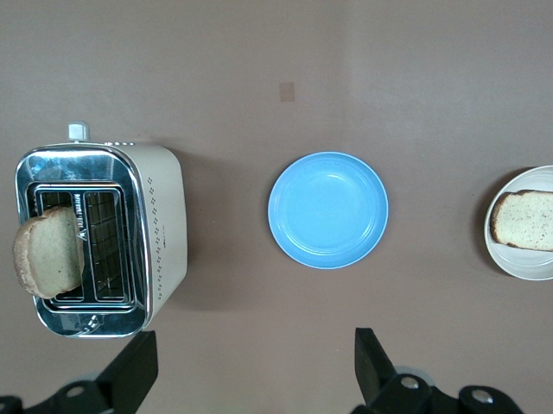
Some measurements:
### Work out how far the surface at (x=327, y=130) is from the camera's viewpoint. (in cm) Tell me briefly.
Approximately 55.0 centimetres.

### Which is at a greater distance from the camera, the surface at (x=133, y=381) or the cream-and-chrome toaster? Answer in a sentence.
The cream-and-chrome toaster lies farther out.

